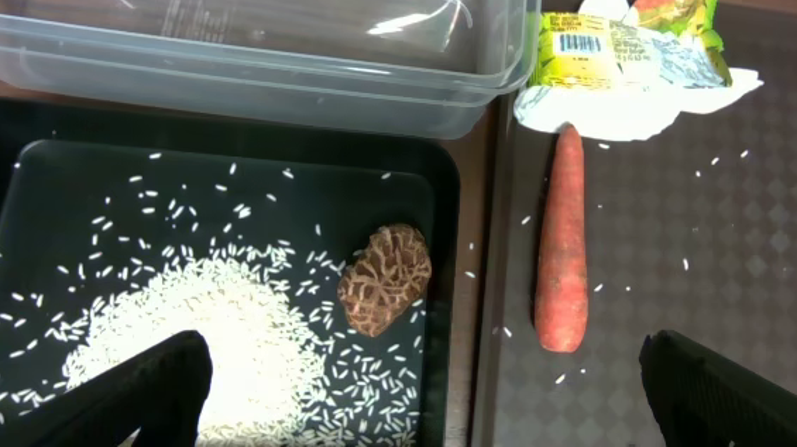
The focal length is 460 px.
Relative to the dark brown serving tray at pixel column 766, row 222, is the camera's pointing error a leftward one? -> yes
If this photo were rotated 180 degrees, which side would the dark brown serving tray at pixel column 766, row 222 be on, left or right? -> left
